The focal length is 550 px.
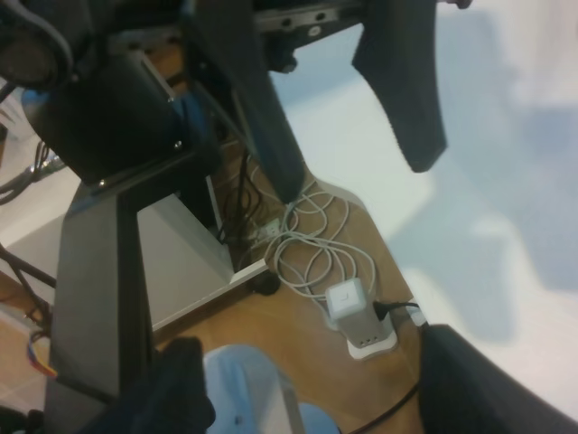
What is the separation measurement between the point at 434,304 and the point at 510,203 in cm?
8.0

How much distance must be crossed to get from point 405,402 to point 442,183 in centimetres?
86.5

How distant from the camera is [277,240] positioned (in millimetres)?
1561

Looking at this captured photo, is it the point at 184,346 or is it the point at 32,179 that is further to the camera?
the point at 32,179

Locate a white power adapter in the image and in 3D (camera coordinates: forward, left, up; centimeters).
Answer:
(354,312), at (109.0, -12.5, -18.7)

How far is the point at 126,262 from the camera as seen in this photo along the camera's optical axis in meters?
0.436

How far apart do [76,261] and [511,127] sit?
0.344 m

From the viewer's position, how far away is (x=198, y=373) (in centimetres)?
10.9

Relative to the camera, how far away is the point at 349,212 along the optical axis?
1509 mm

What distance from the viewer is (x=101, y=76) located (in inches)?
15.94

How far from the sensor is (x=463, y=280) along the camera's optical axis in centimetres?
32.3

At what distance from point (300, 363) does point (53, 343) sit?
0.927 m

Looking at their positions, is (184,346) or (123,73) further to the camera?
(123,73)

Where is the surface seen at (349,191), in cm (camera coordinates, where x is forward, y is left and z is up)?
(40.3, -4.3, 2.0)

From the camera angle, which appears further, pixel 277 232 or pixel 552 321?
pixel 277 232

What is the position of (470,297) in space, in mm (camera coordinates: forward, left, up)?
(315, -102, -45)

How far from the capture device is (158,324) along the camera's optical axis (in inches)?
57.28

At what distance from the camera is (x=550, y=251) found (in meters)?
0.311
